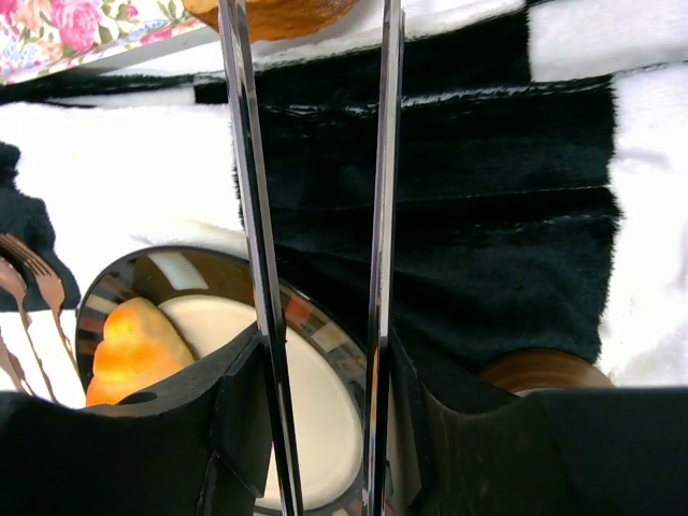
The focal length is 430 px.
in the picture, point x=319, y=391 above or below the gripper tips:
below
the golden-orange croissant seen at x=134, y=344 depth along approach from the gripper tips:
31 mm
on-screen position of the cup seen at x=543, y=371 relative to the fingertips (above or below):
below
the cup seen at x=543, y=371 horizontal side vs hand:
right
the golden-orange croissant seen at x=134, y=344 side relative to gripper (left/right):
left
